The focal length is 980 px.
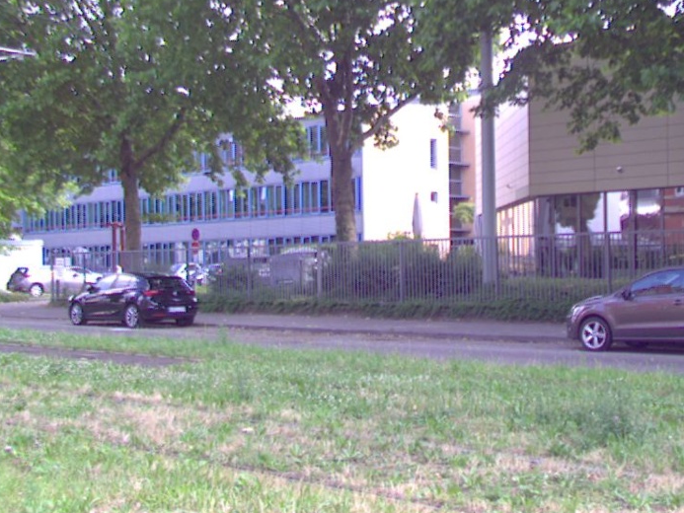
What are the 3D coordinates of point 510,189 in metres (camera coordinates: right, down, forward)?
(6.07, -2.31, 34.92)

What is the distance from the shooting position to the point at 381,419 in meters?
8.81

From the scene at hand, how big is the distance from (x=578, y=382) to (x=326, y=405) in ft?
10.2

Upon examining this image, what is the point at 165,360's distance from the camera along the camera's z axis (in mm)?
15656

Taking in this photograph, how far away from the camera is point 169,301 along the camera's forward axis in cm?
2584

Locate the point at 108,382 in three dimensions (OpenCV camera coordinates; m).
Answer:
(-2.74, 1.45, 11.88)

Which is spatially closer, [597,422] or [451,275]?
[597,422]

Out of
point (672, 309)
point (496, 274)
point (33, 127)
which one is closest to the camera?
point (672, 309)

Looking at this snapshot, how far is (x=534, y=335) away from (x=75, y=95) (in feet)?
79.3

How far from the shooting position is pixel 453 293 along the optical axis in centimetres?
2513

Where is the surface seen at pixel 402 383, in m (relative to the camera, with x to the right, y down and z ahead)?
(0.71, 1.43, 11.39)

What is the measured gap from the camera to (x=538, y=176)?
1234 inches

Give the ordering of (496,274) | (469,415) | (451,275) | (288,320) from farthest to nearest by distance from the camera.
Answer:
(288,320), (451,275), (496,274), (469,415)

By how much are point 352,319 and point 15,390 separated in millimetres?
15540

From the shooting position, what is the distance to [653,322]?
15.6m

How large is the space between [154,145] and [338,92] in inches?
568

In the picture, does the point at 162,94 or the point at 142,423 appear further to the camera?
the point at 162,94

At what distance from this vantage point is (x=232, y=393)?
1061cm

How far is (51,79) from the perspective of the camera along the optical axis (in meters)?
31.6

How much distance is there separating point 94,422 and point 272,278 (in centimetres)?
2236

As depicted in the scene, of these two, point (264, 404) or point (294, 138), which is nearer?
point (264, 404)

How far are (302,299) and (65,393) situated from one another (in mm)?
18138

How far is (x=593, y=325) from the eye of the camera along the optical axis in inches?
646
